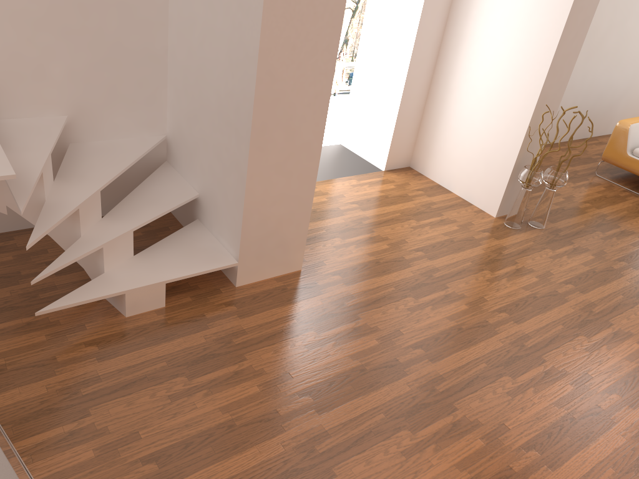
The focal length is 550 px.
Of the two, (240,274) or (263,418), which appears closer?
(263,418)

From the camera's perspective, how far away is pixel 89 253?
292 centimetres

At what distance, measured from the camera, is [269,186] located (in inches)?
127

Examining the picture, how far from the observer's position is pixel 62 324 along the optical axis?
2946 mm

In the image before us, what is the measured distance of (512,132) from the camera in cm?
463

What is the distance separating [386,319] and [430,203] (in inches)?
72.7

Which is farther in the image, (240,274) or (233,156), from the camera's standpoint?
(240,274)

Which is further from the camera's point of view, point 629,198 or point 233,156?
point 629,198

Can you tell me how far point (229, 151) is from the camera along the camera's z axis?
10.4 feet

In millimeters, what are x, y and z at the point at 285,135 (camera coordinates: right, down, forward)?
(-190, -581, 3094)

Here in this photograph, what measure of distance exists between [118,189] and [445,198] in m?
2.87

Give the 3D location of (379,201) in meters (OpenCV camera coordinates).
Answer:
(0.52, -0.34, 4.86)

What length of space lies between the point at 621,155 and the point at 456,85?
2358 millimetres

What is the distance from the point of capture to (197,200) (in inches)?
145

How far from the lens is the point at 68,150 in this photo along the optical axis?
3.45m

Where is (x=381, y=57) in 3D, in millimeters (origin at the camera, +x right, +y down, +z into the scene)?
(584, -1710, 5203)

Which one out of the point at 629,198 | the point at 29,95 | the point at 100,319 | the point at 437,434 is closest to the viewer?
the point at 437,434

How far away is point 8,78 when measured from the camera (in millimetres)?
3161

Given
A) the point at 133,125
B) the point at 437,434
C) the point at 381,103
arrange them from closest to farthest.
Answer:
the point at 437,434, the point at 133,125, the point at 381,103

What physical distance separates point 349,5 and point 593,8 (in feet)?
10.9

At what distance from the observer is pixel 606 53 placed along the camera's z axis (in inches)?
267

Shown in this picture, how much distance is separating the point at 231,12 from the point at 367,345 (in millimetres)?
1957

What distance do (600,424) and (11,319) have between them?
3168mm
